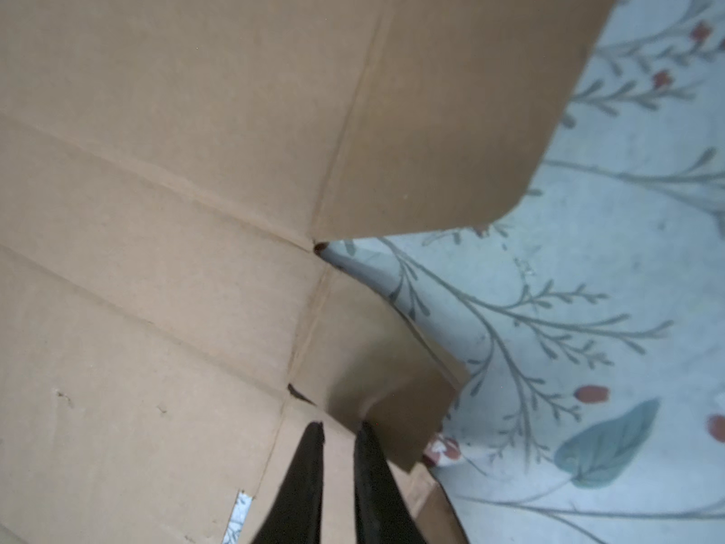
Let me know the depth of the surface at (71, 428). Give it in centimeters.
12.7 centimeters.
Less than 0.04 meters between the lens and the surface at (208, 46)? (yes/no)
No.
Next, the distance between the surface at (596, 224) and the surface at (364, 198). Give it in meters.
0.061 meters.
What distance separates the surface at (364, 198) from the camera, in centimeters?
8.7 centimeters.
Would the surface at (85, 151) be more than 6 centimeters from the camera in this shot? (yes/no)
Yes.
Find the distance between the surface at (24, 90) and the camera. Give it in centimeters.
9.4 centimeters.
